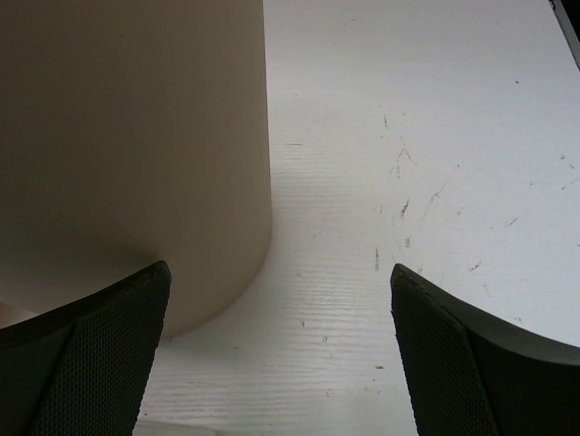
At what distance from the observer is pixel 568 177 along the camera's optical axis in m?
0.29

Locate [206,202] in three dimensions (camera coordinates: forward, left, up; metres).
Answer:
(0.146, 0.030, 0.006)

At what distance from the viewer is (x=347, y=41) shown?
36.7 centimetres

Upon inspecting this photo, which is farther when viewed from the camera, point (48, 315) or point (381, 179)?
point (381, 179)

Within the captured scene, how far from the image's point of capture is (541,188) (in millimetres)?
283

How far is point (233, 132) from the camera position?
138 mm

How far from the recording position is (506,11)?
1.250ft

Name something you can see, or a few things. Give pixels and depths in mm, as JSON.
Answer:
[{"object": "bin wall", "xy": [111, 132], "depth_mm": 95}]

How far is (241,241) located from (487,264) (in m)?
0.16

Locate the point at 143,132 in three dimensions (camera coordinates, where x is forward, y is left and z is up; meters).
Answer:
(0.101, 0.037, 0.022)

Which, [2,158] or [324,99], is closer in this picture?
[2,158]

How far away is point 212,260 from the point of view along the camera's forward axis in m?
0.18

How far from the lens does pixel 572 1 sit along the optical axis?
1.470 ft

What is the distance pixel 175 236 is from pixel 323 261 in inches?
5.33

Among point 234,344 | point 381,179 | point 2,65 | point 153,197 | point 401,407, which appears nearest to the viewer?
point 2,65

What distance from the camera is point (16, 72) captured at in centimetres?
7.6

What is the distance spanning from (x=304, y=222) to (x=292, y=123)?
9.1cm
